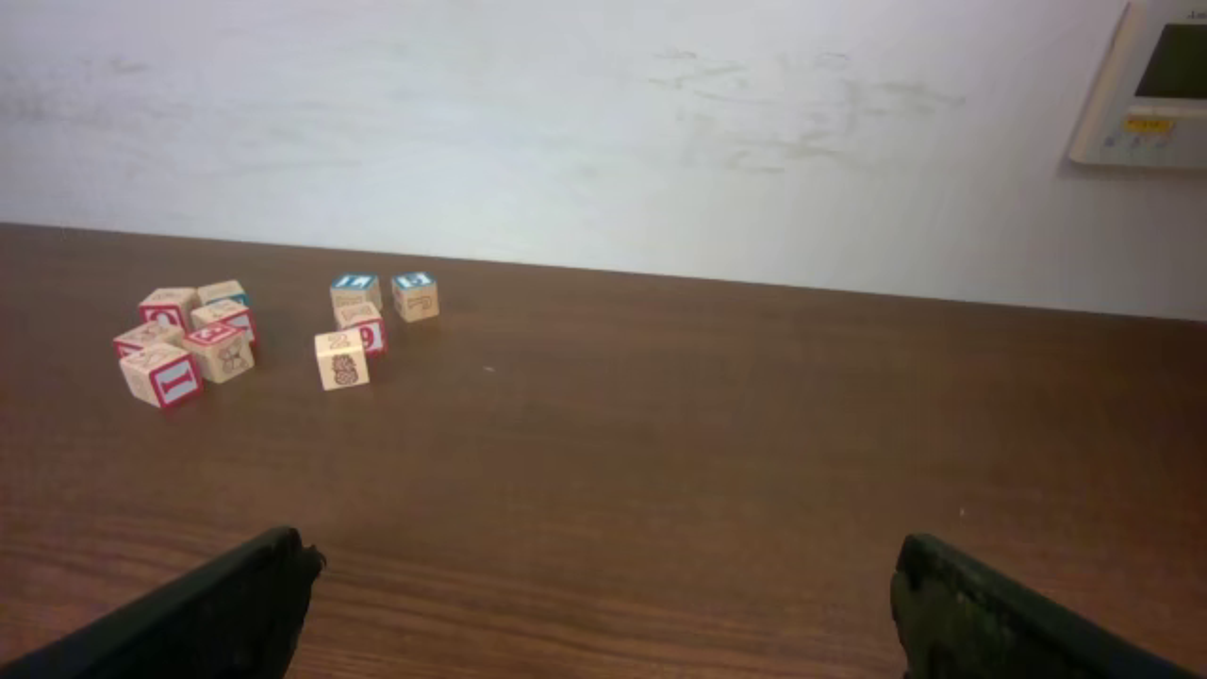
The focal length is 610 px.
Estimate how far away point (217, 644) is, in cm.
7.4
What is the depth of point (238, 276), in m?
0.589
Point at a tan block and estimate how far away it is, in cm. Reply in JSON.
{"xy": [336, 346], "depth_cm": 42.2}
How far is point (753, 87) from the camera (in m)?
0.536
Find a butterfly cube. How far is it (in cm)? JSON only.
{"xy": [161, 374], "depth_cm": 39.4}
